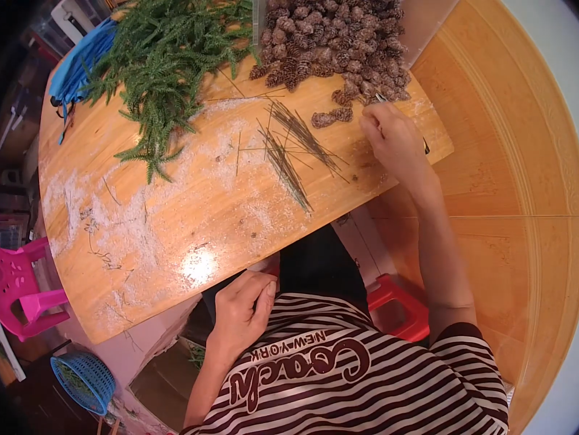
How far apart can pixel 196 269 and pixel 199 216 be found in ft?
0.254

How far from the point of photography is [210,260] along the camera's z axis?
303 millimetres

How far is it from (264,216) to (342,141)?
16.6 cm

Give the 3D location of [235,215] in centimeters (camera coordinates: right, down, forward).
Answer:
(-7.5, -0.3, 30.6)

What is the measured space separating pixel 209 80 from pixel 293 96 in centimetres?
14.7

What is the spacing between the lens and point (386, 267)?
3.564 feet

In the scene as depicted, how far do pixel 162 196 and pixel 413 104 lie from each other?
0.465m

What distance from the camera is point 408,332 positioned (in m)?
0.588

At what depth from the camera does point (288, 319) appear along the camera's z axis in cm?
35.3

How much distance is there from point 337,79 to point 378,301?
0.880 meters

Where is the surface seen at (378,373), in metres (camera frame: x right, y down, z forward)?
(0.098, 0.175, 0.190)

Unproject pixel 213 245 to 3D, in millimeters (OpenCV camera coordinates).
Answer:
(-109, 39, 303)

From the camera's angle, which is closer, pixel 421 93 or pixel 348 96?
pixel 348 96

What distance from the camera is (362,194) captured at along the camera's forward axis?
324 mm

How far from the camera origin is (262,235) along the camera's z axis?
310mm

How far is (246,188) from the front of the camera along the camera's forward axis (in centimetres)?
30.9

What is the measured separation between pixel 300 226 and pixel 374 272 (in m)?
0.906

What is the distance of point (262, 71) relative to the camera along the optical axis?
296mm

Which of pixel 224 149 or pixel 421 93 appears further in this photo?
pixel 421 93

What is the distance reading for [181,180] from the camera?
299mm
